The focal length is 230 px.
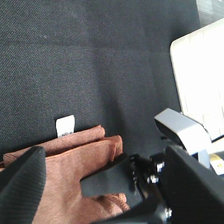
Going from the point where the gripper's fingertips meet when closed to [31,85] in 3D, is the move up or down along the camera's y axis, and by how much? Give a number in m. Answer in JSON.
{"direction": "up", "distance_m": 0.058}

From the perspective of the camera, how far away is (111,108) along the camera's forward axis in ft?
1.226

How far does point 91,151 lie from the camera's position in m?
0.318

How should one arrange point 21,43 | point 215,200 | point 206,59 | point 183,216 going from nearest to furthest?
point 215,200 < point 183,216 < point 21,43 < point 206,59

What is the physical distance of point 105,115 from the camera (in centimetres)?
36.3

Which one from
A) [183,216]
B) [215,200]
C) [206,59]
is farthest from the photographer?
[206,59]

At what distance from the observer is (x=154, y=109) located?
1.517 ft

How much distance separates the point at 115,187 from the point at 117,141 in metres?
0.078

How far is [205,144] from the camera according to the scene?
229mm

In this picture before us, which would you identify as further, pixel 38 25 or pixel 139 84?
pixel 139 84

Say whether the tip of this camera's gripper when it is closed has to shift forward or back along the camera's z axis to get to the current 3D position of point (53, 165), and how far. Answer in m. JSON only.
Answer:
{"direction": "forward", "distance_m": 0.159}

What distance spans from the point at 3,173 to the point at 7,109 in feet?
0.598

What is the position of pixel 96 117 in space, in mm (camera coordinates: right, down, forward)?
(-24, 7, 348)

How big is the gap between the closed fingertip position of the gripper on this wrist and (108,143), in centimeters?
21.3

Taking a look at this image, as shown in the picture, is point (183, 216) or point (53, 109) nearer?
point (183, 216)

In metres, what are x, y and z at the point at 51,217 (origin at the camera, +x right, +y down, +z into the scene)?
(-0.071, 0.124, 0.277)

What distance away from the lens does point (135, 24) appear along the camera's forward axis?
0.452 meters

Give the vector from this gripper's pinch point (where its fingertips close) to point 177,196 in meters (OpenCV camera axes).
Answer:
(0.033, 0.011, -0.016)

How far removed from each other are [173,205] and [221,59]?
404mm

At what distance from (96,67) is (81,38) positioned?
0.050m

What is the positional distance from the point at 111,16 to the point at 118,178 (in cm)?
27.6

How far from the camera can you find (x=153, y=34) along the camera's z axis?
0.496 metres

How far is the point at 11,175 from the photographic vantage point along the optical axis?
0.086m

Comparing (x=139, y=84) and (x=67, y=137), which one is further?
(x=139, y=84)

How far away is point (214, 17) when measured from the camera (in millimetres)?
788

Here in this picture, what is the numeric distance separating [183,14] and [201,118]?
0.297m

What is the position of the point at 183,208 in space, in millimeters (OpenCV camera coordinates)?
(30, 40, 100)
